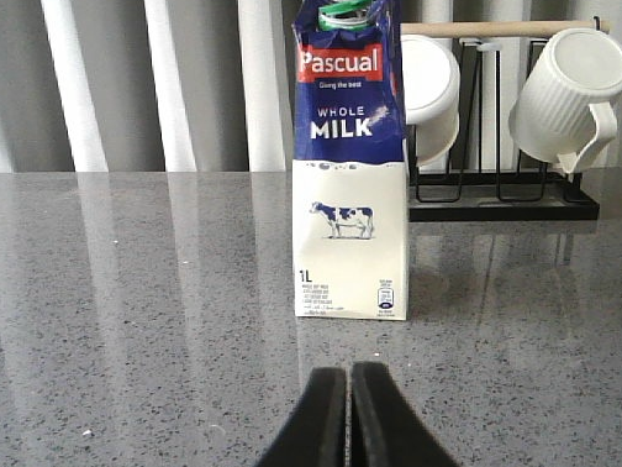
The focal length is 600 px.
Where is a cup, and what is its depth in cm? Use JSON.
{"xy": [562, 120], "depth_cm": 52.5}
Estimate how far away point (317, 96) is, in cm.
34.6
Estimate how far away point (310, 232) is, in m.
0.382
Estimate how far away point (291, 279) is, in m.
0.467
